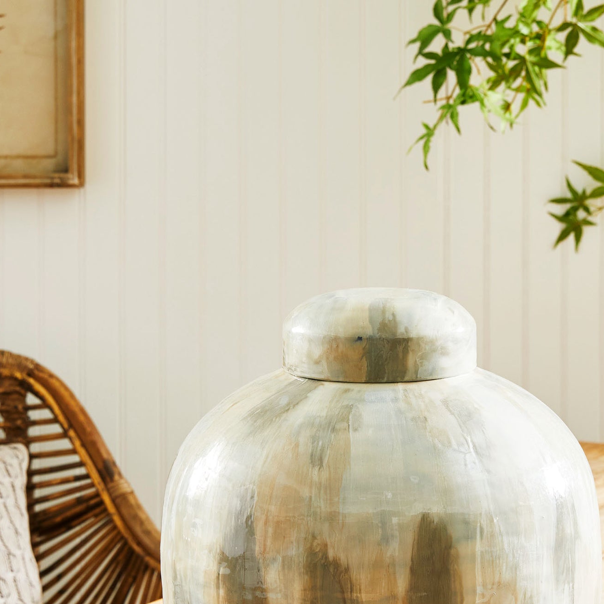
Before I go further, how long is the jar lid at column 379, row 337?
0.130 metres.

Can you estimate how far the jar lid at column 379, row 337 is from the beige and grey glazed jar at column 380, row 557?
0.151 metres.

